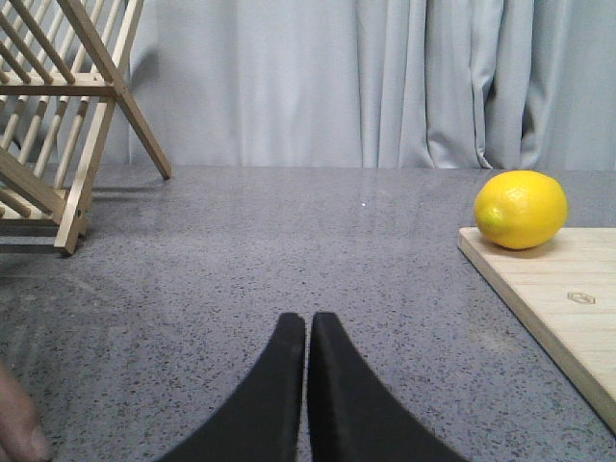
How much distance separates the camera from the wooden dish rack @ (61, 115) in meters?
0.505 m
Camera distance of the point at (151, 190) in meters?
0.625 m
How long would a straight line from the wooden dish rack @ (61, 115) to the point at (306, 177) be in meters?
0.326 m
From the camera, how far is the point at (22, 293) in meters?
0.361 m
